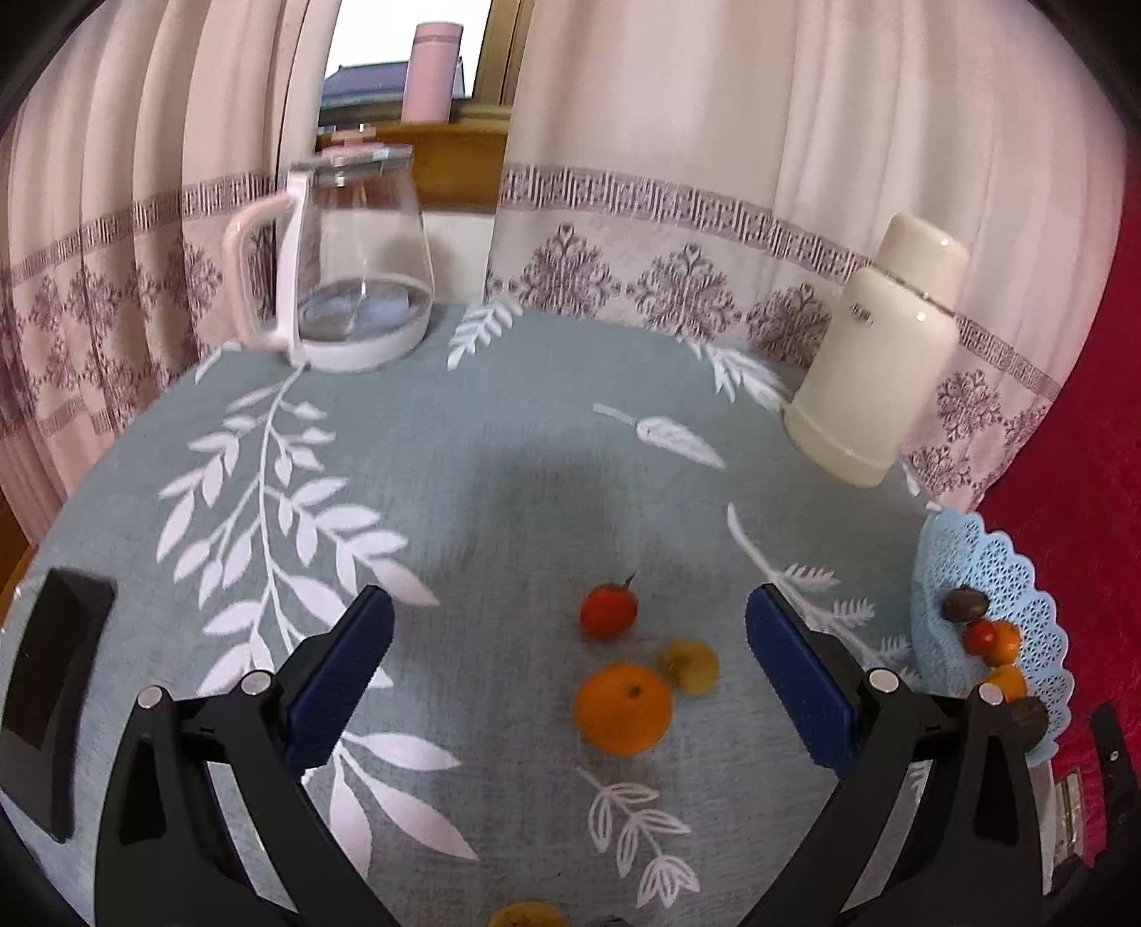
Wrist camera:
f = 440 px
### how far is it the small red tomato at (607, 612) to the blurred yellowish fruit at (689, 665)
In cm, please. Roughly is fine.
Approximately 5 cm.

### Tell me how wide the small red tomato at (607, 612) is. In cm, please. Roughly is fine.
About 3 cm.

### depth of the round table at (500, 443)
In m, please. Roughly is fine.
It's about 0.30 m away.

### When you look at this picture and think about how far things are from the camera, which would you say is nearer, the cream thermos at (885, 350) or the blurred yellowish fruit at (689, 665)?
The blurred yellowish fruit is the nearer one.

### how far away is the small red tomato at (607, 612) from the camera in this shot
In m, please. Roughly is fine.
About 0.19 m from the camera.

